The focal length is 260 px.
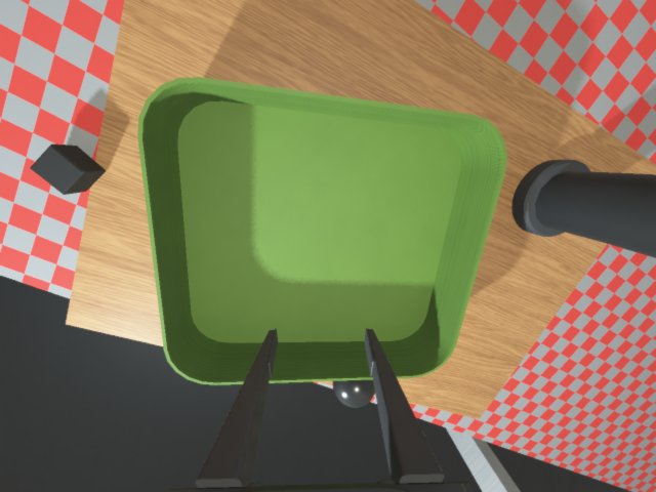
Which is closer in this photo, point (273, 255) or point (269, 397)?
point (273, 255)

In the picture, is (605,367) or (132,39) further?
(605,367)

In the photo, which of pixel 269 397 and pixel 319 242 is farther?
pixel 269 397

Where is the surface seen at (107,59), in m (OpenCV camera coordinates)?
(-0.190, -0.160, 0.220)

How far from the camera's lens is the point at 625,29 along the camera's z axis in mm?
268

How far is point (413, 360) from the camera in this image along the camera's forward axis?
0.315 metres

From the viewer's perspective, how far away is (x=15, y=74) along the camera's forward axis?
0.215 m

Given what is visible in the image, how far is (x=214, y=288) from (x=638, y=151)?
535 millimetres

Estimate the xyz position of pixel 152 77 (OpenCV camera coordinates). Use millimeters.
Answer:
(-156, -150, 228)

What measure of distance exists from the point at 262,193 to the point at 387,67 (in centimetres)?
17.4

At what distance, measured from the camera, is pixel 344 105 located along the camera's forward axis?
0.208 m

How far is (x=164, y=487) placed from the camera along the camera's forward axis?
1464 millimetres

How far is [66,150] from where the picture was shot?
0.219 m

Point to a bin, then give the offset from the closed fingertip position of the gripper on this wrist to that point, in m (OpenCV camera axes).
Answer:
(312,228), offset (-0.014, -0.067, 0.152)

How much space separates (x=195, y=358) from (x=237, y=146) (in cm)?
22.6

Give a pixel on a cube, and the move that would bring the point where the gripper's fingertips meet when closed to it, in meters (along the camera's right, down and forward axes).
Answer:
(68, 168), offset (-0.215, -0.112, 0.081)

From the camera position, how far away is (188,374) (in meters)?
0.256

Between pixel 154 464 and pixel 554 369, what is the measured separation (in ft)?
6.303

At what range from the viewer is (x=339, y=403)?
4.728 ft

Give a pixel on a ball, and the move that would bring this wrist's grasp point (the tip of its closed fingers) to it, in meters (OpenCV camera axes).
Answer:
(354, 392), offset (0.034, 0.125, 0.168)
